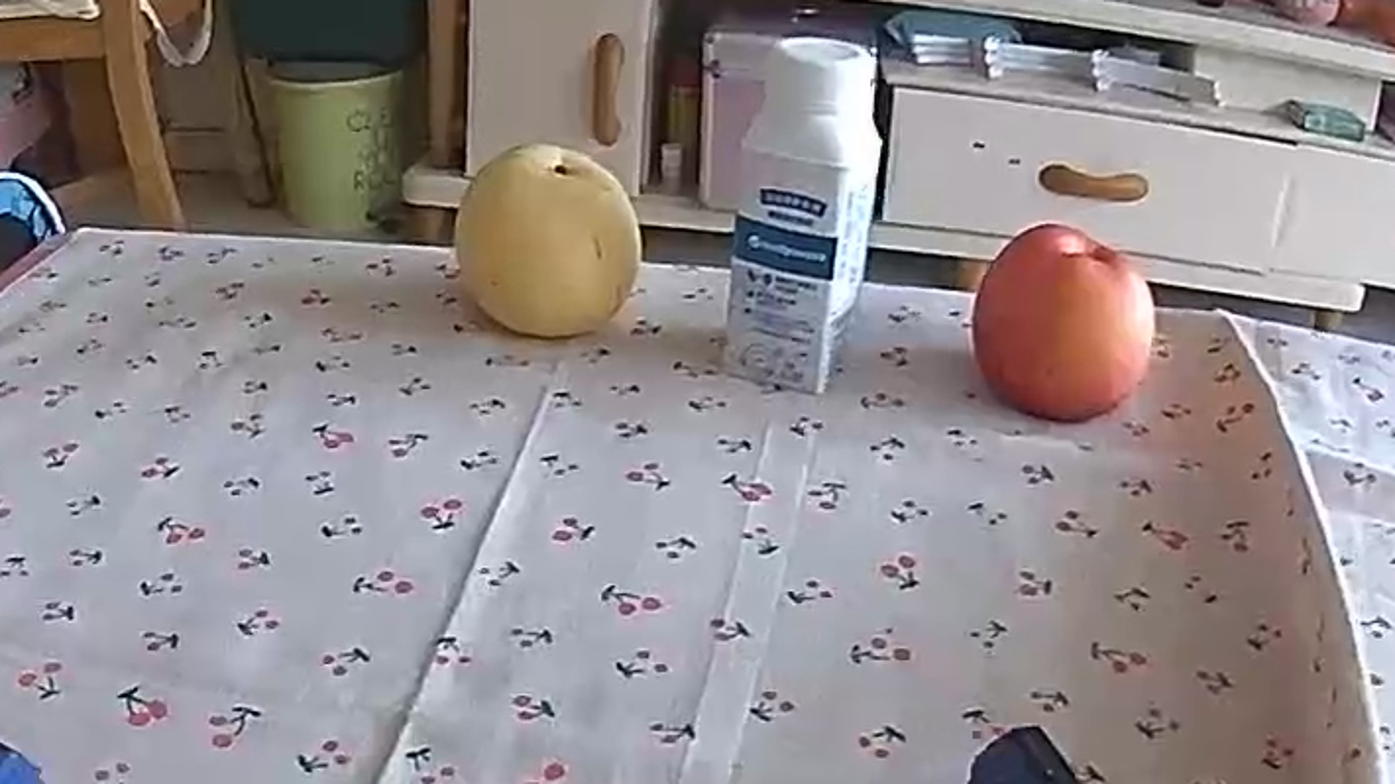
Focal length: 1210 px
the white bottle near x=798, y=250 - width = 5.0 cm
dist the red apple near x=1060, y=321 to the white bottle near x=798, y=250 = 10.8 cm
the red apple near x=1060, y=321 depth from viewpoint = 43.8 cm
